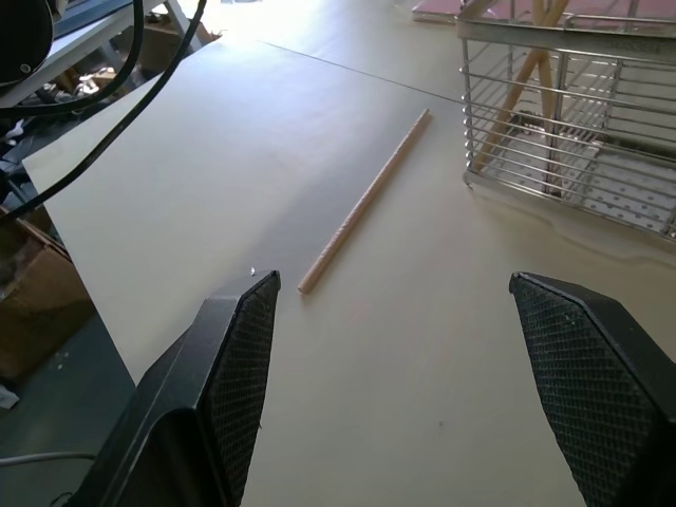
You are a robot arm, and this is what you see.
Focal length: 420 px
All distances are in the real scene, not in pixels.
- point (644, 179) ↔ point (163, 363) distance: 14 in
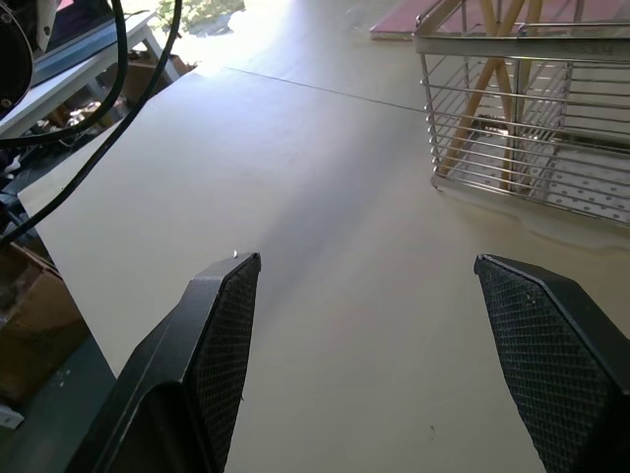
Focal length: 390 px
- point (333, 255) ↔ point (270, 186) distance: 5 in
